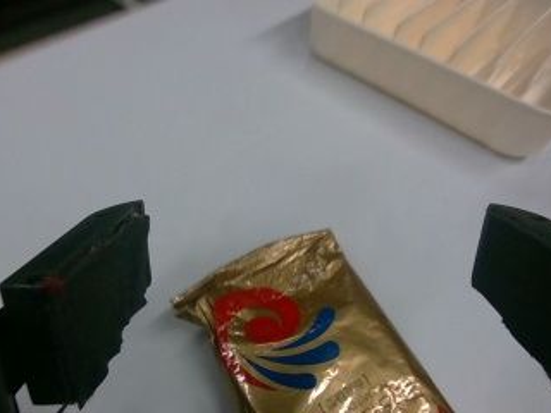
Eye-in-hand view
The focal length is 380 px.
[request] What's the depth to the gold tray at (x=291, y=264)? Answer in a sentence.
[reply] There isn't a gold tray in this view.
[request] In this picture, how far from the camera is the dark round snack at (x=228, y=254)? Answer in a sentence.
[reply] I don't see a dark round snack.
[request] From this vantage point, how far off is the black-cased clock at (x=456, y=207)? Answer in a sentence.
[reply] The camera can't see the black-cased clock from here.
